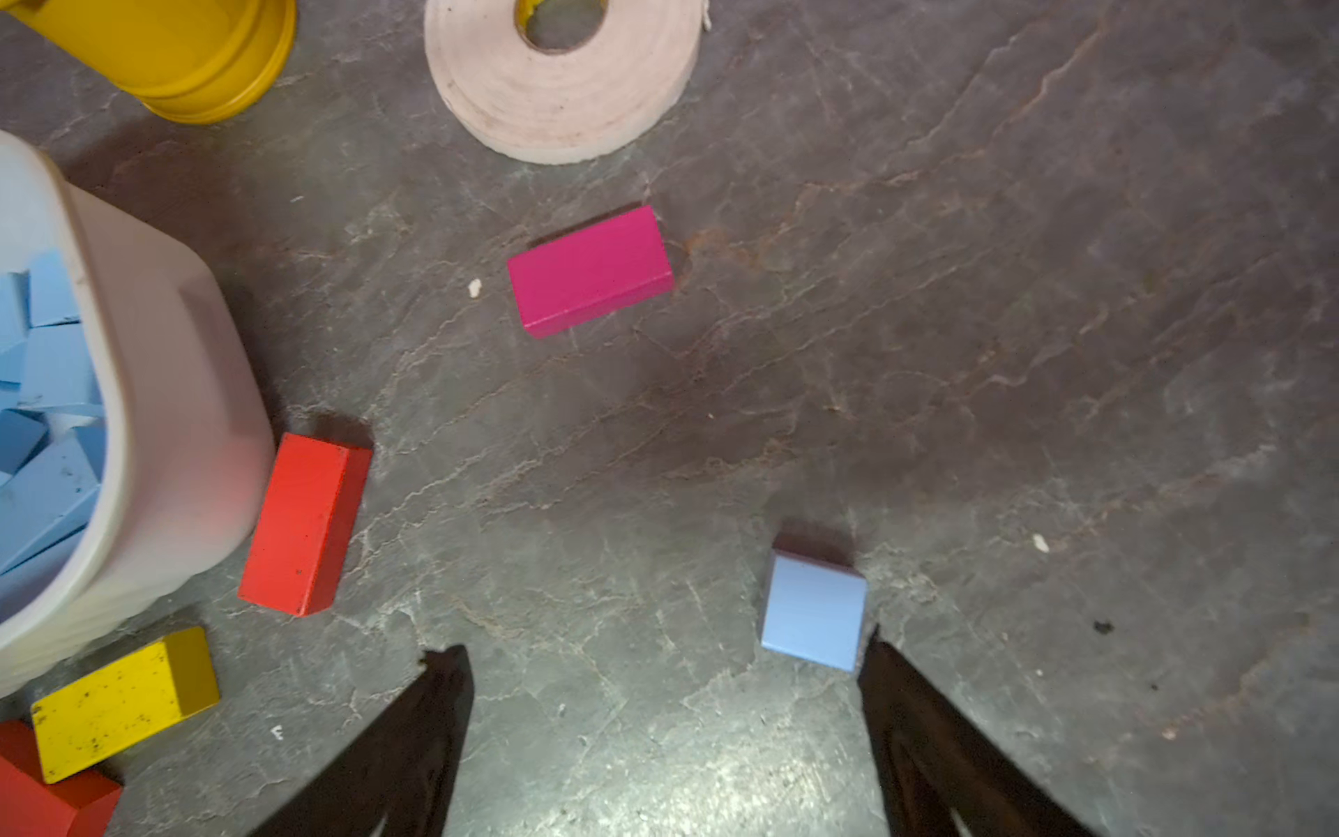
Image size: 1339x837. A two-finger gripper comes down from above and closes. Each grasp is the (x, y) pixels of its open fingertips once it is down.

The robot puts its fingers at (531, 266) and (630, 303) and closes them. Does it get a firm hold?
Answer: No

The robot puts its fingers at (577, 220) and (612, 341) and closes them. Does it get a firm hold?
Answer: Yes

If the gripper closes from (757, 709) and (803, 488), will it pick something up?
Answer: Yes

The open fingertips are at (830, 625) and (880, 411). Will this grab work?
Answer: No

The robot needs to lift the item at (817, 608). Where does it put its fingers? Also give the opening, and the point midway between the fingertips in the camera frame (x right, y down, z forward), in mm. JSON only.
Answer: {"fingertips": [[731, 584], [885, 622]], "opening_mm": 54, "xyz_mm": [51, 63, 166]}

